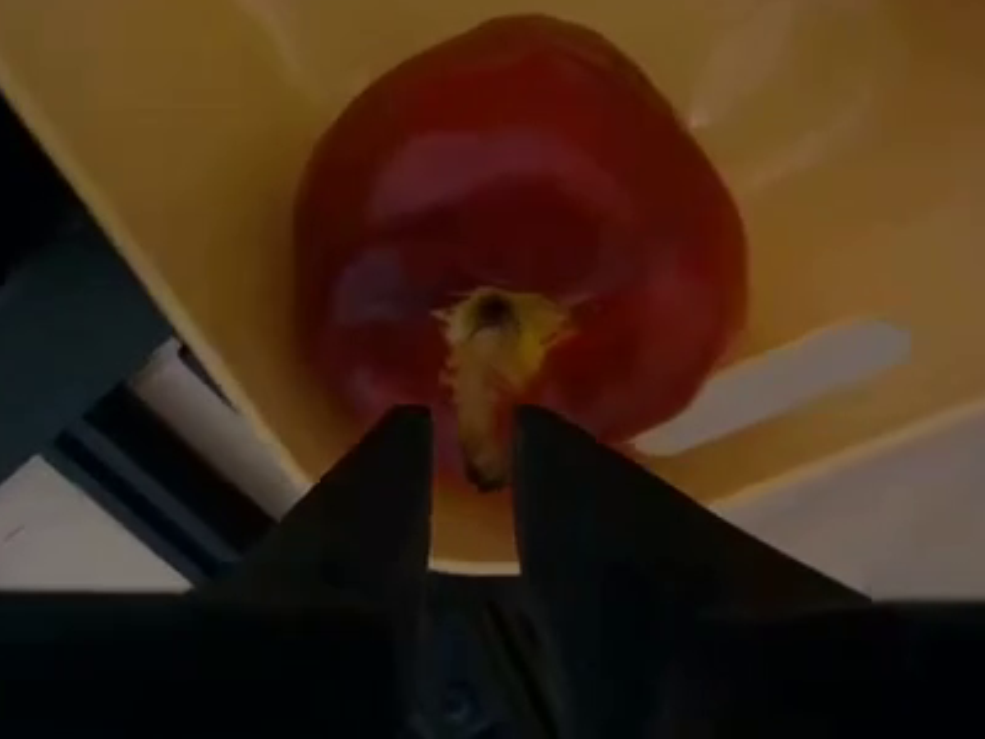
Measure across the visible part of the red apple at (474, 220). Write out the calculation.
Actual size ≈ 7.0 cm
Opposite edges: (295, 208), (745, 240)
Size in the image = √((745 - 295)² + (240 - 208)²) = 451 px
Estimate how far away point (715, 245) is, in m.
0.12
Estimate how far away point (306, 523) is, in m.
0.07
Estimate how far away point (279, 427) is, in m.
0.14
